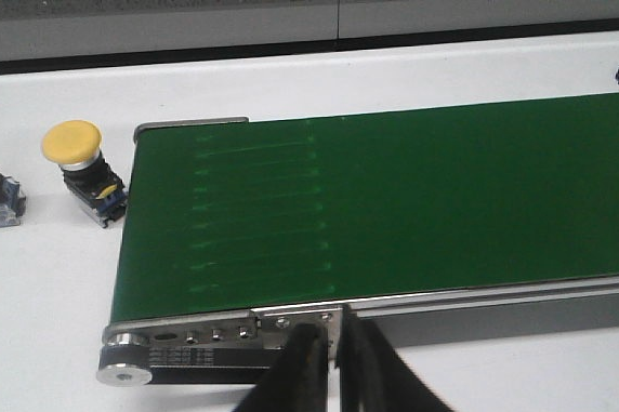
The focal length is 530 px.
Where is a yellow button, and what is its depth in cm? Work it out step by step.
Location: (73, 143)
Edge pixels: (42, 142), (100, 142)
Span in the image = 100 − 42 = 58 px
Physical span ≈ 3.8 cm
Depth = focal length × physical span / span in the image = 530 × 3.8 / 58 = 34.7 cm
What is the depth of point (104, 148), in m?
0.46
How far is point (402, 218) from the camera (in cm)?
33.0
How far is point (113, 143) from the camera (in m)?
0.46
